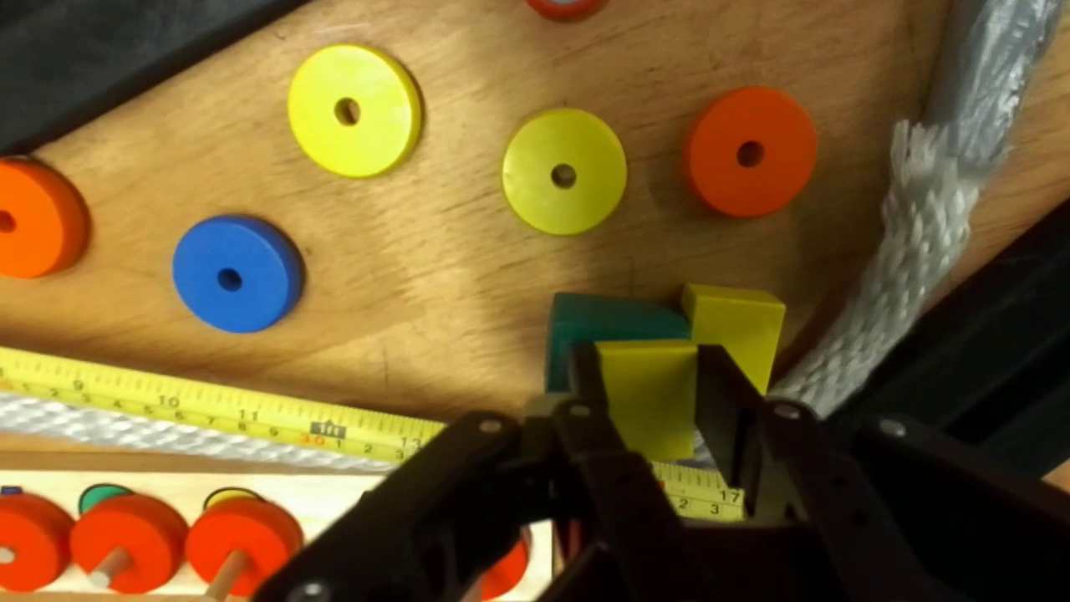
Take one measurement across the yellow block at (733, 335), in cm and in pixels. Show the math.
True size ≈ 2.6 cm
Edge pixels: (692, 326), (776, 346)
Size in pixels = √((776 − 692)² + (346 − 326)²) = 86 px
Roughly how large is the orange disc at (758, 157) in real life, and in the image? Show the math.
True size ≈ 3.6 cm
Edge pixels: (704, 112), (798, 192)
Size in pixels = √((798 − 704)² + (192 − 112)²) = 123 px
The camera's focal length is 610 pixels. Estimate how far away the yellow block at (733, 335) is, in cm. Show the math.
Distance = focal length × true size / size in pixels = 610 × 2.6 / 86 = 18.4 cm
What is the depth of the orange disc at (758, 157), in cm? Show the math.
Distance = focal length × true size / size in pixels = 610 × 3.6 / 123 = 17.9 cm
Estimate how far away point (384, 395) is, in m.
0.21
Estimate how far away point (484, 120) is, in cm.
18.2
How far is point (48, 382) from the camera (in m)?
0.19
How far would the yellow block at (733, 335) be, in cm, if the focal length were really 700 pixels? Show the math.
Distance = focal length × true size / size in pixels = 700 × 2.6 / 86 = 21.2 cm
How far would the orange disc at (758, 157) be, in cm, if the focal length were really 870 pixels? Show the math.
Distance = focal length × true size / size in pixels = 870 × 3.6 / 123 = 25.5 cm
